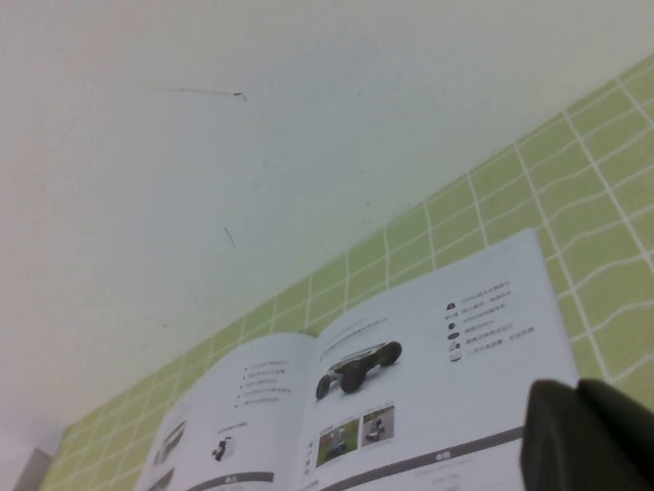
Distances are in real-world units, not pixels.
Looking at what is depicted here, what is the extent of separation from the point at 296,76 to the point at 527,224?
227mm

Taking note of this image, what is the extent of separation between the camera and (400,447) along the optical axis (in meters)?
0.402

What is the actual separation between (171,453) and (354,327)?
0.203 meters

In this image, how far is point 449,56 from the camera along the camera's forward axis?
0.532 metres

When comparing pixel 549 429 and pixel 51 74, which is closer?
pixel 549 429

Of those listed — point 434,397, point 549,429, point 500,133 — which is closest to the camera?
point 549,429

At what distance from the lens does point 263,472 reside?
46.9 cm

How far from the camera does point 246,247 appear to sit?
25.05 inches

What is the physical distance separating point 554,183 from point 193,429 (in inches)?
14.80

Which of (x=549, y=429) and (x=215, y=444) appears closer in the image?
(x=549, y=429)

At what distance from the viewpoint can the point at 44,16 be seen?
49.6 centimetres

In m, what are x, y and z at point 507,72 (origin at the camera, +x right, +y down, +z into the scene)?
(0.158, -0.163, 0.543)

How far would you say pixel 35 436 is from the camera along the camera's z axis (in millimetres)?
807

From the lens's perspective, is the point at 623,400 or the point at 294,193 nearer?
the point at 623,400

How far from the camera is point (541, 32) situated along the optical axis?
52.4 centimetres

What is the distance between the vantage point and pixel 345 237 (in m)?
0.635

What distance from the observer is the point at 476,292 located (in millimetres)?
465

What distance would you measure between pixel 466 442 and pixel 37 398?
58.9 centimetres

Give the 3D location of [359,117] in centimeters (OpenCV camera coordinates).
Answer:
(3.1, -12.8, 55.8)

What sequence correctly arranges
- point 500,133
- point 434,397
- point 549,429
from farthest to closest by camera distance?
point 500,133, point 434,397, point 549,429

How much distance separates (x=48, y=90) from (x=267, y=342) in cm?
29.3

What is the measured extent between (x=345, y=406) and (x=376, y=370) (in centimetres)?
3.6

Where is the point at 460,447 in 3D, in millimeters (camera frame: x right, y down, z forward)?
(81, 113, 374)
